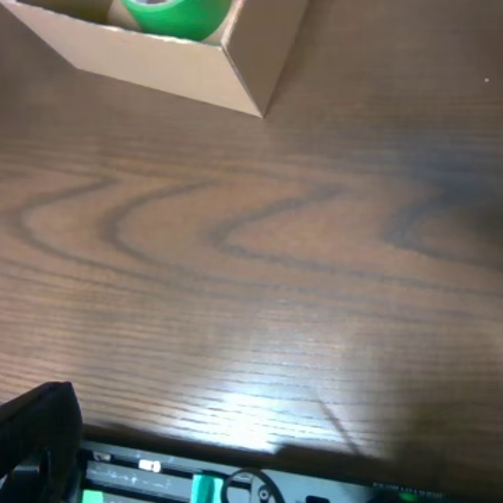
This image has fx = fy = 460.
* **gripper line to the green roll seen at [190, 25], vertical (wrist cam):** up by 8.5 cm
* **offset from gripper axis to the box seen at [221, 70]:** left by 4.8 cm; up by 5.4 cm
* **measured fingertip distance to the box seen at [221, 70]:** 26.4 cm
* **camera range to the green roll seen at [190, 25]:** 36.8 cm
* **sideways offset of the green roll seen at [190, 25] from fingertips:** left by 8.4 cm
